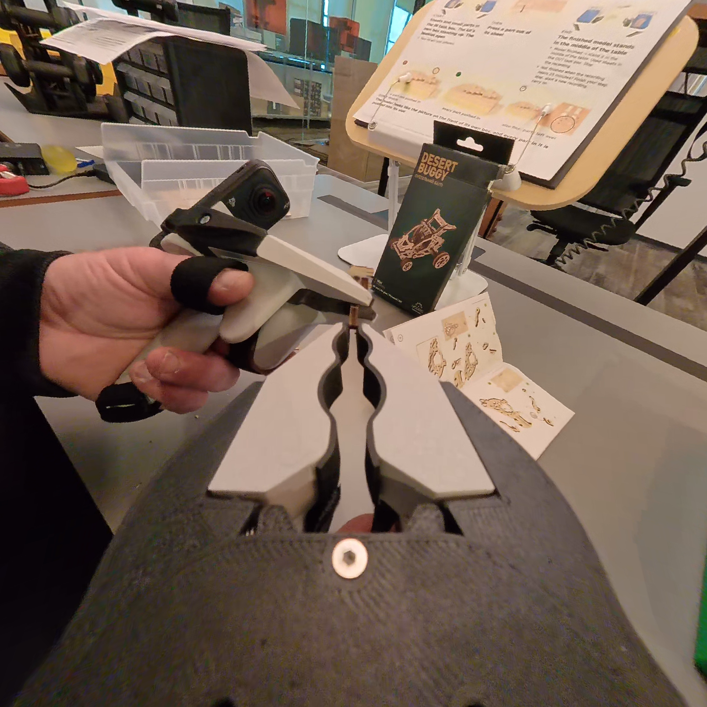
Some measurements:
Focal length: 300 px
Tell me how far into the scene point column 51, row 390 sits, measured from the camera. (Unit: inches) Leave out the unit.
6.6

Estimate the camera's range to point column 497, row 200. (Unit: inches) Leave out the unit.
90.3

How far apart, point to point, are point column 51, row 390 and point column 266, row 127 in inches? Leave out the unit.
220.5

distance from point column 345, row 108 to point column 2, row 464 in inches? Leave out the unit.
151.0

In this image, which is closer: point column 266, row 127 or point column 2, row 464?
point column 2, row 464

